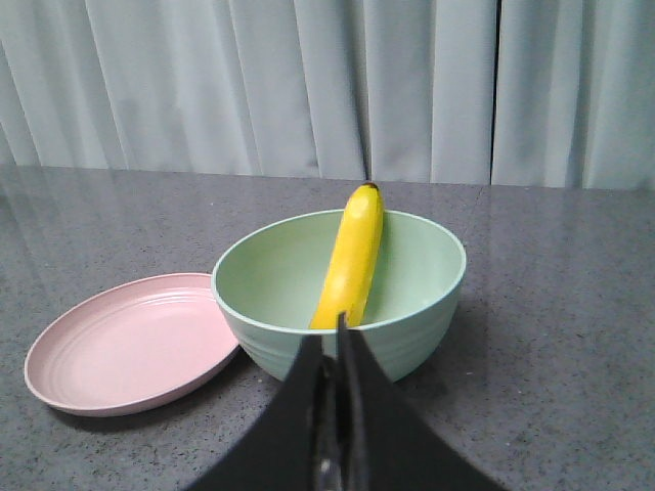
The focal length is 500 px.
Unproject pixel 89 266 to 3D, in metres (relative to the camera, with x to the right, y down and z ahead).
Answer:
(-0.305, 0.043, 0.659)

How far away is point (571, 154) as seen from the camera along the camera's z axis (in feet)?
2.355

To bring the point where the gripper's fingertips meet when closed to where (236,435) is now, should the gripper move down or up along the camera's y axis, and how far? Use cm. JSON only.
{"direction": "down", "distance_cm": 11.5}

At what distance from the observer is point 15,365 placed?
476mm

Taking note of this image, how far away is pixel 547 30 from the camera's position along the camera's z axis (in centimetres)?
66.0

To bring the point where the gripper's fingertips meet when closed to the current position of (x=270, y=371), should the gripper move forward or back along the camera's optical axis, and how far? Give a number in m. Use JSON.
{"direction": "forward", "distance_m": 0.246}

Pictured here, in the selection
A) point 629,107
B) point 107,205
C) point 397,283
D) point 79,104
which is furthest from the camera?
point 79,104

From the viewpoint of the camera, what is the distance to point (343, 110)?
81.0 centimetres

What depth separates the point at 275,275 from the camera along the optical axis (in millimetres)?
471

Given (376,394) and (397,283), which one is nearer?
(376,394)

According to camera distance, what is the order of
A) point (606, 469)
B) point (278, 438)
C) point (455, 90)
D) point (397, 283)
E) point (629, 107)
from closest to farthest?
point (278, 438) < point (606, 469) < point (397, 283) < point (629, 107) < point (455, 90)

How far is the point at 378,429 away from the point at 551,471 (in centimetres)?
30.4

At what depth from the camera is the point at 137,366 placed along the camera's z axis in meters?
0.448

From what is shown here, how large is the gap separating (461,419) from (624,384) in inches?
5.10

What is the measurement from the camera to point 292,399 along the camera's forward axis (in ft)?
0.276

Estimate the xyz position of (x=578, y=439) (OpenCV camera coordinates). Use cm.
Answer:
(17.0, 13.7, 33.9)

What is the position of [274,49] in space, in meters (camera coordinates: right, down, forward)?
(-0.080, -0.295, 0.810)

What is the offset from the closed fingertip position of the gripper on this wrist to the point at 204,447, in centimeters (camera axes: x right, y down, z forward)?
(-8.9, 12.2, 24.8)

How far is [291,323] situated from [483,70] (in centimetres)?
47.0

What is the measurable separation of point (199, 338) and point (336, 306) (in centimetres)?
14.4

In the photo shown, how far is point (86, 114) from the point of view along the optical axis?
103.0 cm

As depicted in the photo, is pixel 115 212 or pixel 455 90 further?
pixel 115 212

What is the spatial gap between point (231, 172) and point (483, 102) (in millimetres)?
473

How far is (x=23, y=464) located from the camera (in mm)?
367

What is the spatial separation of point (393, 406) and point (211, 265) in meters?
0.565

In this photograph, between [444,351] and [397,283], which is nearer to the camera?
[444,351]

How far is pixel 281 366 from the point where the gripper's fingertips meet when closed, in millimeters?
235
